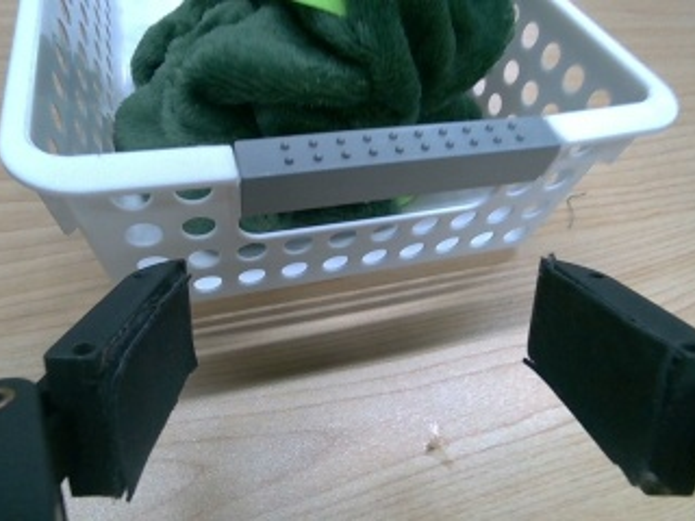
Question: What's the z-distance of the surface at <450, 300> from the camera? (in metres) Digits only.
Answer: 0.179

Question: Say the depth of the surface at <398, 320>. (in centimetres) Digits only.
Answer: 17.1

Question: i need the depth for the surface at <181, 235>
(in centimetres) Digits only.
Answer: 12.2

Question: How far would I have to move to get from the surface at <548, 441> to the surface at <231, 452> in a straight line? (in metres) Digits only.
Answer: 0.099

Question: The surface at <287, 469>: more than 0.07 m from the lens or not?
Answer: yes

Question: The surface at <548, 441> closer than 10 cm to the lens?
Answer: no

